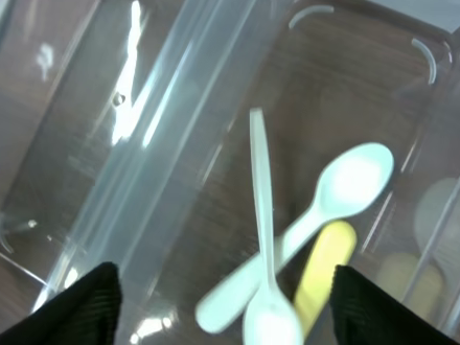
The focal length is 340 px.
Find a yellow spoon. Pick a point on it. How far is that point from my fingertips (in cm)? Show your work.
Where the fingertips would meet: at (225, 280), depth ≈ 9.5 cm
Yellow spoon: at (337, 239), depth ≈ 20.7 cm
Ahead = object depth - fingertip depth = 20.7 - 9.5 = 11.2 cm
Right of the fingertips ≈ 6.8 cm
Down from the fingertips ≈ 1.7 cm
Total distance = sqrt(ahead^2 + right^2 + down^2) = sqrt(11.2^2 + 6.8^2 + 1.7^2) = 13.2 cm
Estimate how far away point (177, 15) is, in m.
0.249
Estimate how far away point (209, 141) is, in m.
0.237
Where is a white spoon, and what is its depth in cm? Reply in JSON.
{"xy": [352, 181], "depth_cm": 20.5}
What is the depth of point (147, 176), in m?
0.242
